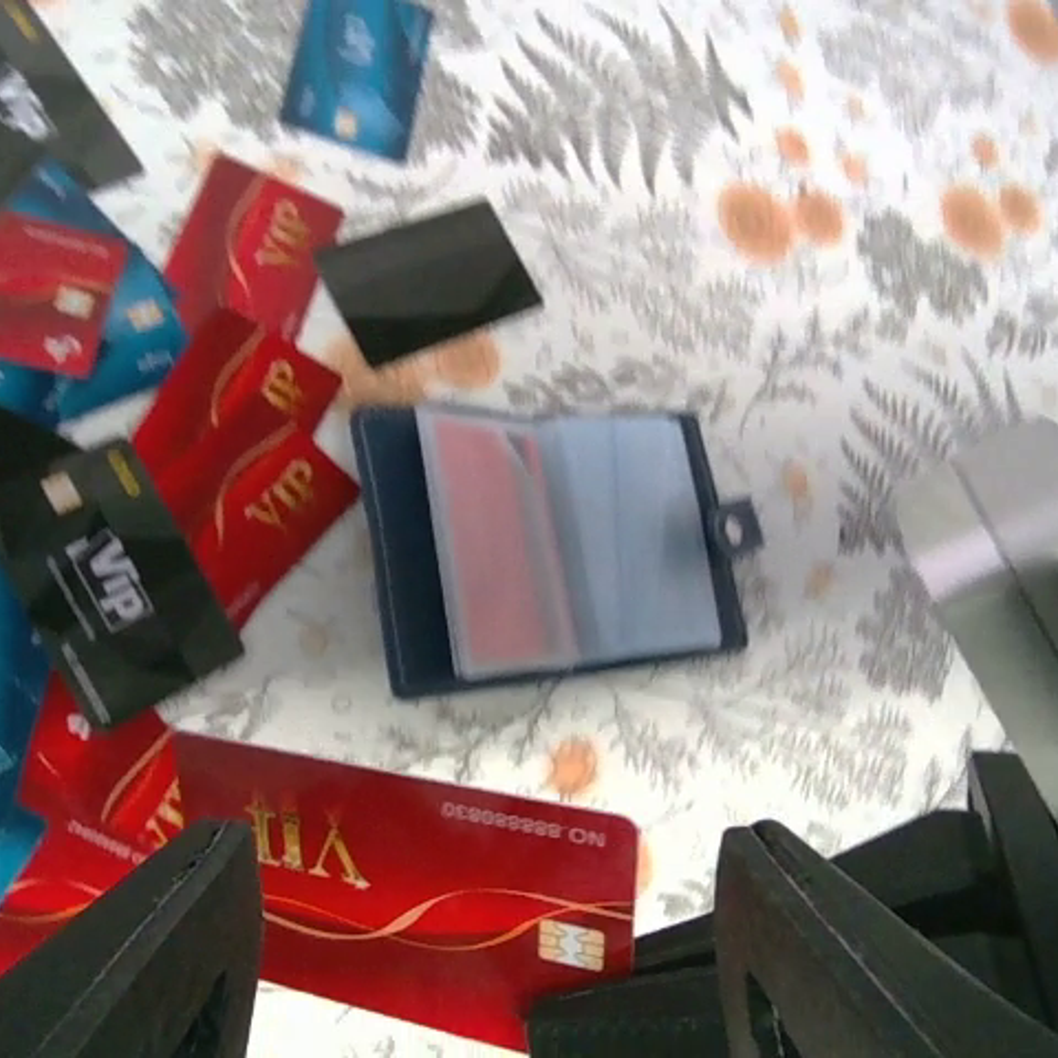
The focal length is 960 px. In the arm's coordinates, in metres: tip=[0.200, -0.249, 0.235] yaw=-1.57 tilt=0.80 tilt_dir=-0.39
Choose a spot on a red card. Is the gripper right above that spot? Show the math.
Red card: at (419, 871)
Where the gripper would land: (329, 844)
Error right in the image ≈ 0.014 m
Error up in the image ≈ -0.004 m
Image right, in the arm's axes = (cos(yaw), sin(yaw)) = (cos(-1.57), sin(-1.57)) = (0.001, -1.000)
Image up, in the arm's axes = (-sin(yaw), cos(yaw)) = (1.000, 0.001)
Move = error right * image right + error up * image up = 0.014 * (0.001, -1.000) + (-0.004) * (1.000, 0.001) = (-0.004, -0.014) m
Target = tip + move = (0.200, -0.249) + (-0.004, -0.014) = (0.196, -0.263) m
Length of the move = sqrt((-0.004)^2 + (-0.014)^2) = 0.015 m
Lined up (within 0.02 m)? 0.015 < 0.02, so yes
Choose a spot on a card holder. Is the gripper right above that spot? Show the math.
Card holder: at (552, 541)
Where the gripper would land: (329, 844)
Error right in the image ≈ 0.110 m
Error up in the image ≈ 0.102 m
Image right, in the arm's axes = (cos(yaw), sin(yaw)) = (cos(-1.57), sin(-1.57)) = (0.001, -1.000)
Image up, in the arm's axes = (-sin(yaw), cos(yaw)) = (1.000, 0.001)
Move = error right * image right + error up * image up = 0.110 * (0.001, -1.000) + 0.102 * (1.000, 0.001) = (0.102, -0.110) m
Target = tip + move = (0.200, -0.249) + (0.102, -0.110) = (0.302, -0.359) m
Length of the move = sqrt(0.102^2 + (-0.110)^2) = 0.150 m
Lined up (within 0.02 m)? 0.150 >= 0.02, so no
